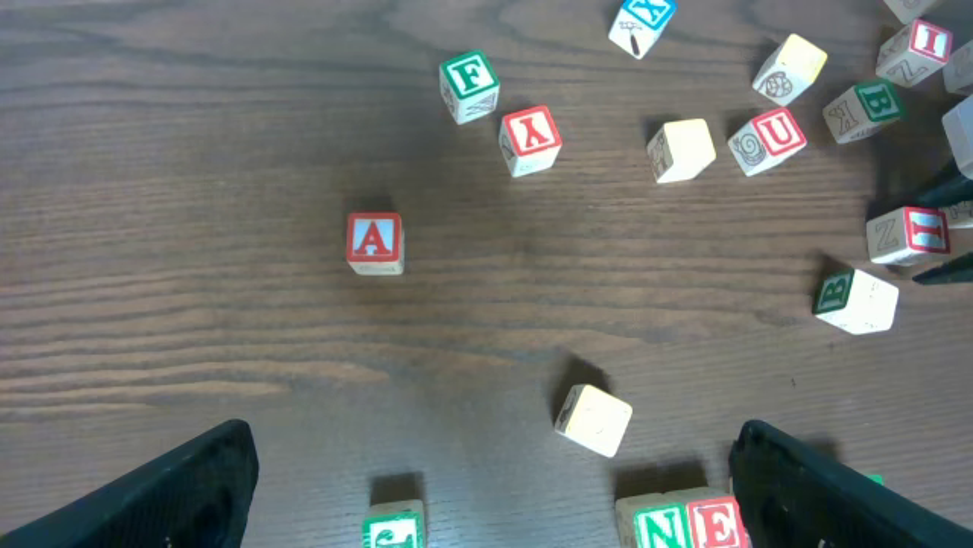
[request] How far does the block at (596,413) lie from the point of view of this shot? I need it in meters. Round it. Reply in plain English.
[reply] Along the camera's viewing axis, the block at (596,413) is 0.27 m out.
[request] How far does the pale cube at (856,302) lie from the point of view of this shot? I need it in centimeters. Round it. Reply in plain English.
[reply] The z-distance from the camera to the pale cube at (856,302) is 30 cm.
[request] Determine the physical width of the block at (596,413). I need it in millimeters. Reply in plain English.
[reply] The true width of the block at (596,413) is 35 mm.
